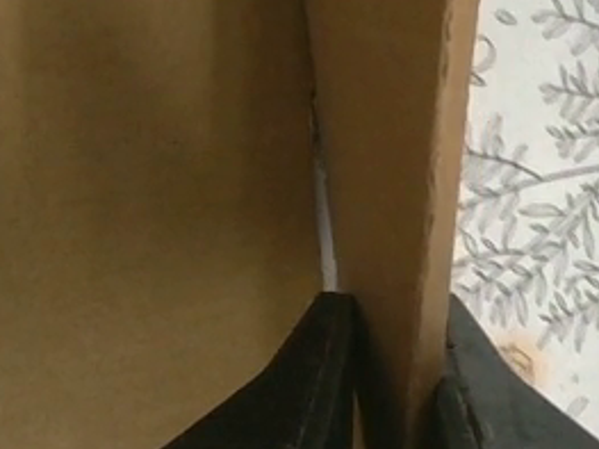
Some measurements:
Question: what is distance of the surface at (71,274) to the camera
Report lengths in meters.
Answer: 0.146 meters

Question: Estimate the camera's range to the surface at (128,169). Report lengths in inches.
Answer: 5.7 inches

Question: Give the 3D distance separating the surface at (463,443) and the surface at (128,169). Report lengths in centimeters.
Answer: 7.4 centimeters

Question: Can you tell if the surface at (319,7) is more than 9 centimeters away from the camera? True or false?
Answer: True

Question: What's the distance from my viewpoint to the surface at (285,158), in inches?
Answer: 6.1 inches

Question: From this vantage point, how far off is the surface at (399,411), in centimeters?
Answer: 11.3 centimeters

